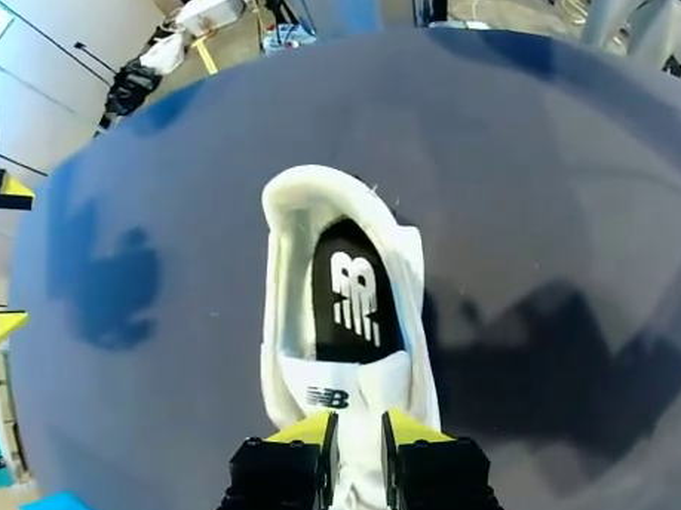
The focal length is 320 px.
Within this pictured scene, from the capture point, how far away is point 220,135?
308 millimetres

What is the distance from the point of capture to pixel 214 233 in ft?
0.917

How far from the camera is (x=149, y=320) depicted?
28.1 centimetres

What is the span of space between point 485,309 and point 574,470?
6.61 inches

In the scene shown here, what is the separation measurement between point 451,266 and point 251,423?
8.23 inches

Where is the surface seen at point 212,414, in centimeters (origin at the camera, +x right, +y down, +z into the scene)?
(-11.9, 14.1, 24.2)

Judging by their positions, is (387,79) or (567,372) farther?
(387,79)

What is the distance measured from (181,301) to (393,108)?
0.878ft

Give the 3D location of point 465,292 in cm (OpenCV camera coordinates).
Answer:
(9.1, 2.6, 21.5)

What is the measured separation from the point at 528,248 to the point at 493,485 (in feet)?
0.628

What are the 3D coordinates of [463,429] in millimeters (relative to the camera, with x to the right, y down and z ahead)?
(90, 127, 192)

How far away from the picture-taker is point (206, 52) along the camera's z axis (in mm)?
1592

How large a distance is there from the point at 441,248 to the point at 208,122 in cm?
28.9

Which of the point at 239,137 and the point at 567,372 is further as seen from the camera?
the point at 239,137

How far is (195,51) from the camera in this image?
1644 mm

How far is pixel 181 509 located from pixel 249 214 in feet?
1.090

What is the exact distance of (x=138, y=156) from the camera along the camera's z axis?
1.129 feet

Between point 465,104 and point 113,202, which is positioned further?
point 113,202

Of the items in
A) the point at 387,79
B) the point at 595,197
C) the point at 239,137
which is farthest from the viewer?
the point at 239,137

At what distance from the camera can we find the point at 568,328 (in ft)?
0.618

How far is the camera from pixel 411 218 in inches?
9.33

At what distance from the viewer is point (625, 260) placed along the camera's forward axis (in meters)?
0.184

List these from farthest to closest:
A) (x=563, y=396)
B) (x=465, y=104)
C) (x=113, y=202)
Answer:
(x=113, y=202)
(x=465, y=104)
(x=563, y=396)
